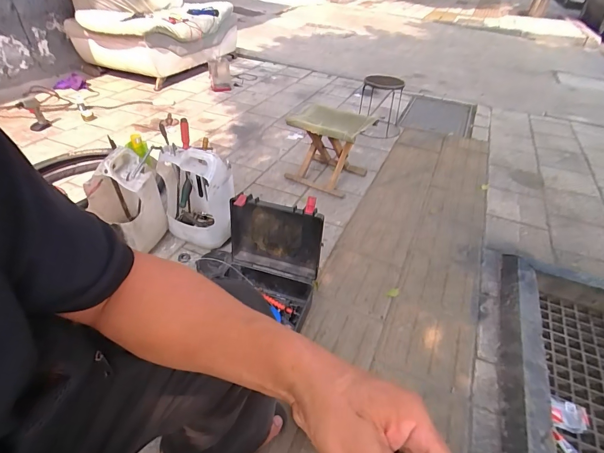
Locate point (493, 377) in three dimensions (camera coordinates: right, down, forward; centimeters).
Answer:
(49.6, 39.2, 88.7)

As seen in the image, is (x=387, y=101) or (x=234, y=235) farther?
(x=387, y=101)

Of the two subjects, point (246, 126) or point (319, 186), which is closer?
point (319, 186)

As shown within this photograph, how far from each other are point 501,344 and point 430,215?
0.60 m

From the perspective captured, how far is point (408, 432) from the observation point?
0.794 feet

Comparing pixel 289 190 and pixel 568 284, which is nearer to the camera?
pixel 568 284

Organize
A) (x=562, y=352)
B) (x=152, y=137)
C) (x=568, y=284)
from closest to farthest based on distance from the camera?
(x=562, y=352)
(x=568, y=284)
(x=152, y=137)

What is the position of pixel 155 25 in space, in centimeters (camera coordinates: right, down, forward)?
(-95.7, -131.3, 222.8)

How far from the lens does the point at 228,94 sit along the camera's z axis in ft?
7.83

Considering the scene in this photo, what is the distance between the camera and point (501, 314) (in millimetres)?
1030

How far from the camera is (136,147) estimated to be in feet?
3.81

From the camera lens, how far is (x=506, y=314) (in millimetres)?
1022

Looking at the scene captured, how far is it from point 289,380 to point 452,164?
174.2cm

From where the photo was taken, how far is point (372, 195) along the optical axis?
151.0cm

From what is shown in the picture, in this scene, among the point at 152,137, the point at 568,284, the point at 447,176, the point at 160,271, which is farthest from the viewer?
the point at 152,137

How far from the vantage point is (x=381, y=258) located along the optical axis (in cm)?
120.0

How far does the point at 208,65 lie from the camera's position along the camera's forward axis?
8.390 ft

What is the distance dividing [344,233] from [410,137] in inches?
37.74

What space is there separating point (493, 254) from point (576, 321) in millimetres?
307

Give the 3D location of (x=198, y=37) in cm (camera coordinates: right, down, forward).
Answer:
(-72.9, -133.9, 241.5)

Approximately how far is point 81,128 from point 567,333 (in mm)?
2417

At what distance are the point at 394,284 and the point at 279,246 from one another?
0.40 metres

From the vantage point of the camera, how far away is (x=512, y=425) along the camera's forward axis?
2.512 ft
